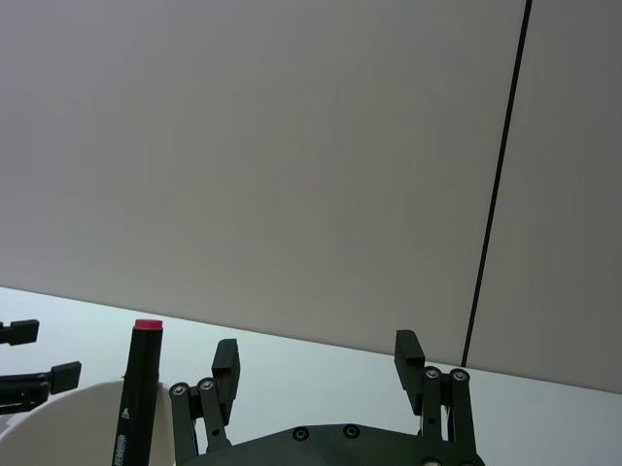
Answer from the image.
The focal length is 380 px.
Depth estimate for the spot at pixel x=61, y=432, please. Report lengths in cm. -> 19 cm.
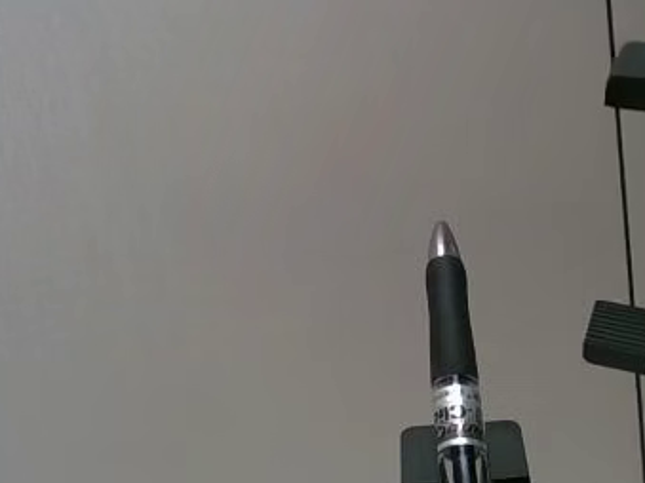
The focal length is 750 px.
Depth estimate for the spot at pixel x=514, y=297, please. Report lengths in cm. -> 45 cm.
